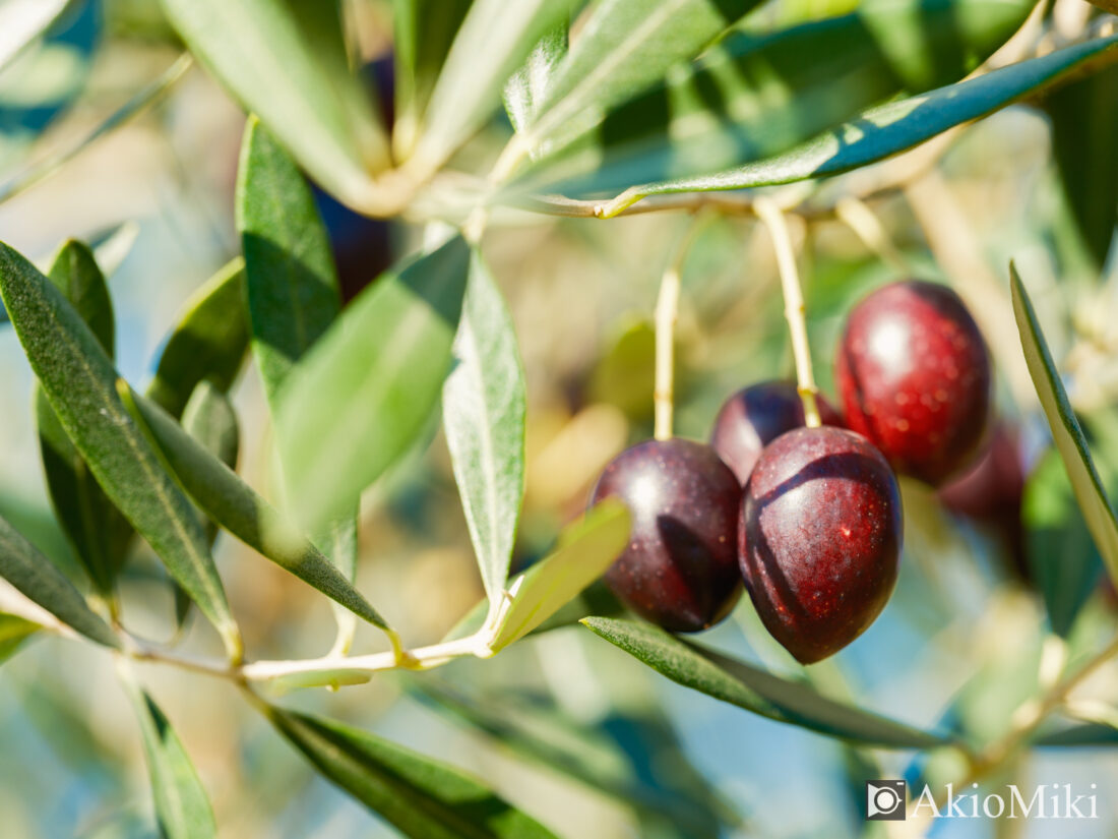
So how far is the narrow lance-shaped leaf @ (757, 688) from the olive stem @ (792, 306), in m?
0.039 m
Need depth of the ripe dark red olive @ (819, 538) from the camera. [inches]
5.5 in
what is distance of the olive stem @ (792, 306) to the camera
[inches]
6.3 in
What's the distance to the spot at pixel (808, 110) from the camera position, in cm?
12.3 cm
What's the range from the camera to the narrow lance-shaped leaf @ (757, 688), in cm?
15.3 cm
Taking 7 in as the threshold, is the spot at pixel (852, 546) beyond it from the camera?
no
